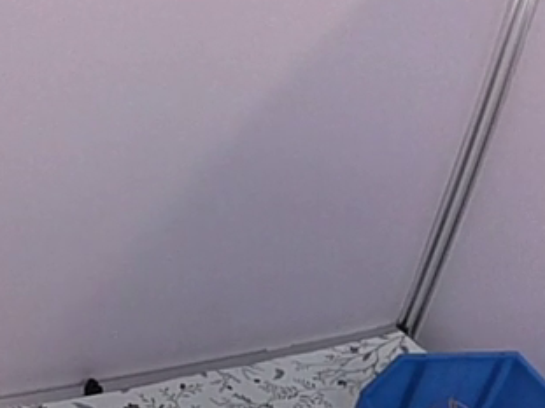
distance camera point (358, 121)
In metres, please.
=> I'd estimate 0.766m.
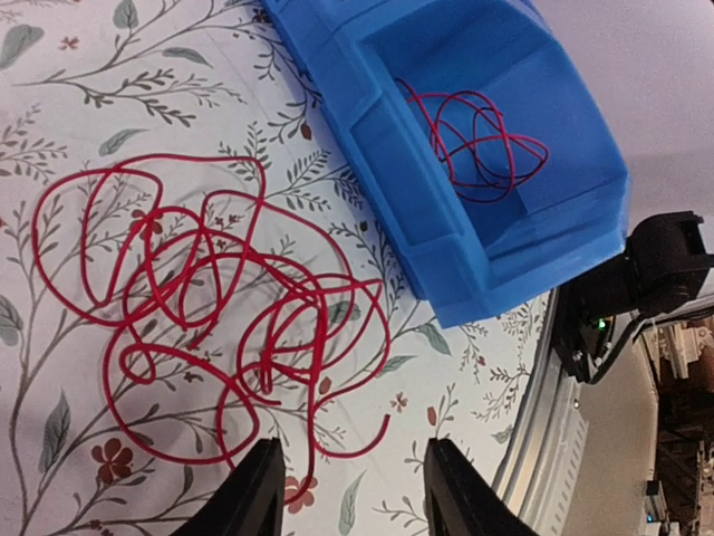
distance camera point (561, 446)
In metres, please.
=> I'd estimate 0.271m.
